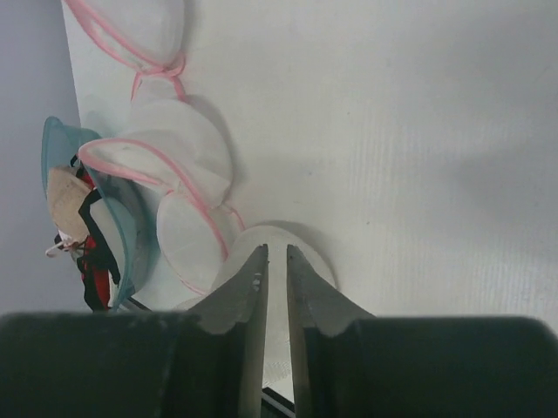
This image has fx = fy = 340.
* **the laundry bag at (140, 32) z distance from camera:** 365mm
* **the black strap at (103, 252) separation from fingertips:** 440mm
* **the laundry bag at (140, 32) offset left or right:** left by 150mm
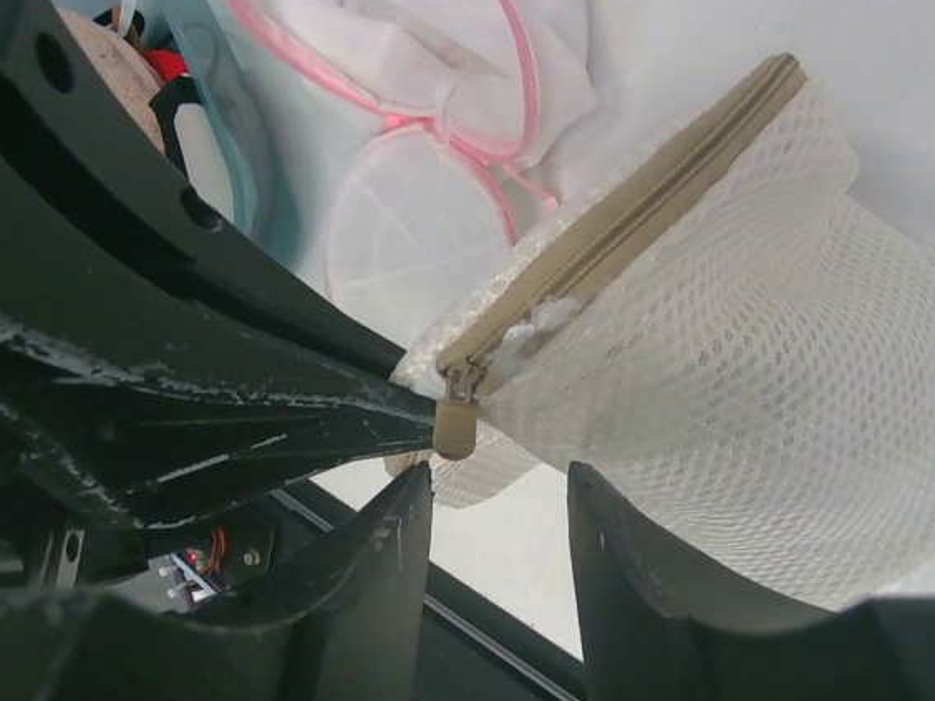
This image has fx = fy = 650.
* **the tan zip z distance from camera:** 127mm
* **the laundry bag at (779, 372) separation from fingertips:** 76mm
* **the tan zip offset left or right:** right by 31mm
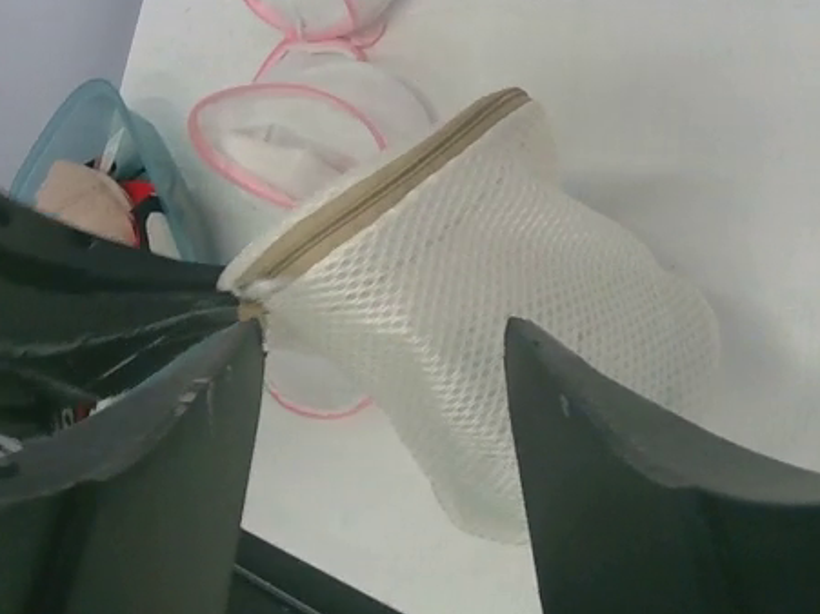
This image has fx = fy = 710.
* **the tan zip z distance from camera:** 237mm
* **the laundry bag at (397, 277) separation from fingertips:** 94mm
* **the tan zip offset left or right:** left by 3mm
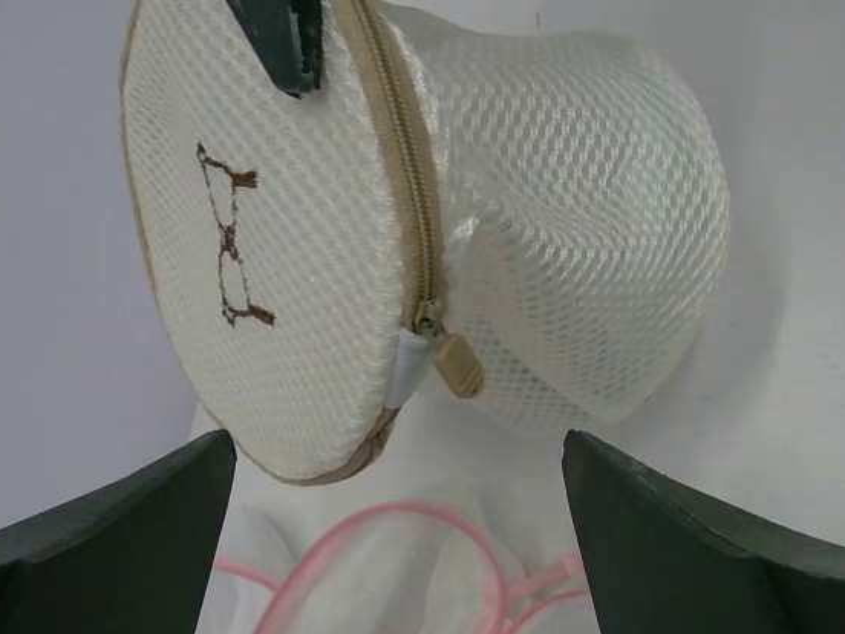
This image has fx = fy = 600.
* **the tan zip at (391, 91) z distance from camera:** 123mm
